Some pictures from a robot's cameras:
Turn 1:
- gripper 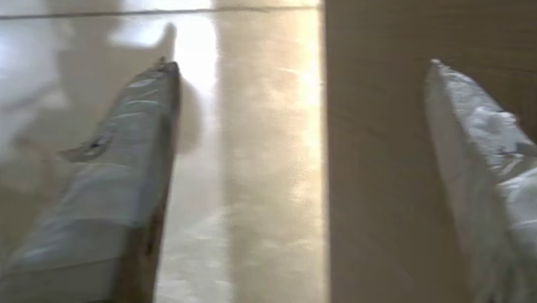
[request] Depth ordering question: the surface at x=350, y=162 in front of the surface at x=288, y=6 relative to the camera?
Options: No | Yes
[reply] Yes
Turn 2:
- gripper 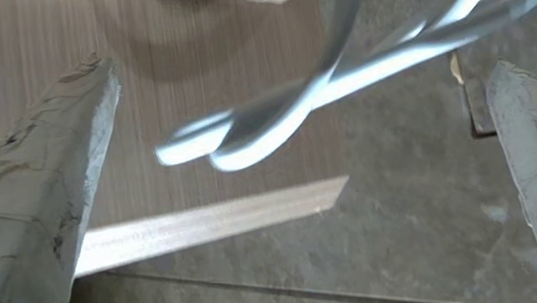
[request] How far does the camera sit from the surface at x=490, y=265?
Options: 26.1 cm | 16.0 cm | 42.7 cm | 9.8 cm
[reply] 26.1 cm
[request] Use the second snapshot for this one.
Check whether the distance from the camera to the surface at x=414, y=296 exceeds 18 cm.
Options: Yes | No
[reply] Yes
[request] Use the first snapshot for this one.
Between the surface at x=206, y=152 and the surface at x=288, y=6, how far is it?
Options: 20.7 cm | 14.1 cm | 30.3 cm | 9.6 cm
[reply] 20.7 cm
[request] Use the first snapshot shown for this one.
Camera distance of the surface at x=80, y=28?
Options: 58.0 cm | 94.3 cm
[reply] 58.0 cm
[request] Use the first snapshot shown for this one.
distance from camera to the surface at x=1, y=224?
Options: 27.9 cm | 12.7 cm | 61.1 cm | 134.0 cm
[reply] 61.1 cm
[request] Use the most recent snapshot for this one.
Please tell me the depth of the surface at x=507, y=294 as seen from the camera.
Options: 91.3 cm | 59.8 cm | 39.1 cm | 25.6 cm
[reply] 25.6 cm
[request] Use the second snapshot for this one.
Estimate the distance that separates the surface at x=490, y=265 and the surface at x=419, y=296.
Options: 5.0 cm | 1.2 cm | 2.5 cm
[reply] 5.0 cm
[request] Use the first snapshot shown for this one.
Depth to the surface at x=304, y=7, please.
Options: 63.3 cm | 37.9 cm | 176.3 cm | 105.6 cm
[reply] 63.3 cm
